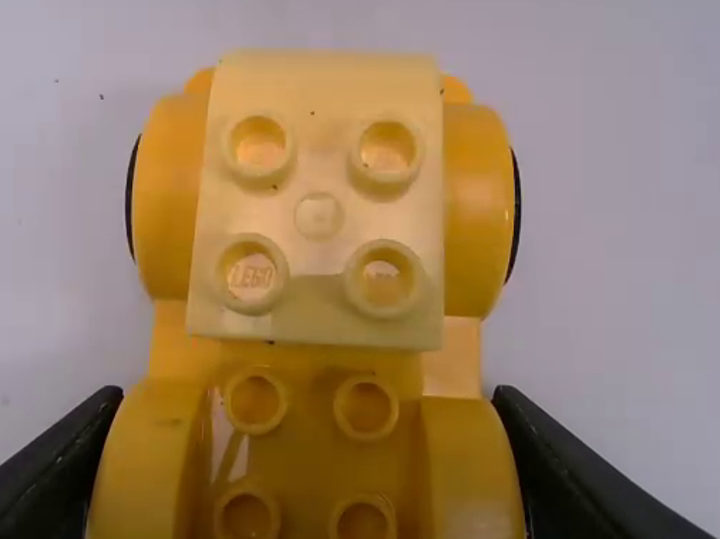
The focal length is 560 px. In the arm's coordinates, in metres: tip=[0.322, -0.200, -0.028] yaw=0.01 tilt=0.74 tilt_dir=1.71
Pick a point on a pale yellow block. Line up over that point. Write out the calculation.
Pale yellow block: at (318, 218)
Going straight down, the gripper lands at: (301, 420)
Offset right in the picture ≈ 0.006 m
Offset up in the picture ≈ 0.027 m
Picture right, in the arm's axes = (cos(yaw), sin(yaw)) = (cos(0.01), sin(0.01)) = (1.000, 0.010)
Picture up, in the arm's axes = (-sin(yaw), cos(yaw)) = (-0.010, 1.000)
Move = offset right × picture right + offset up × picture up = 0.006 × (1.000, 0.010) + 0.027 × (-0.010, 1.000) = (0.006, 0.027) m
Goal = tip + move = (0.322, -0.200) + (0.006, 0.027) = (0.328, -0.173) m
Length of the move = √(0.006² + 0.027²) = 0.028 m
Already lined up (within 0.02 m)? 0.028 ≥ 0.02, so no
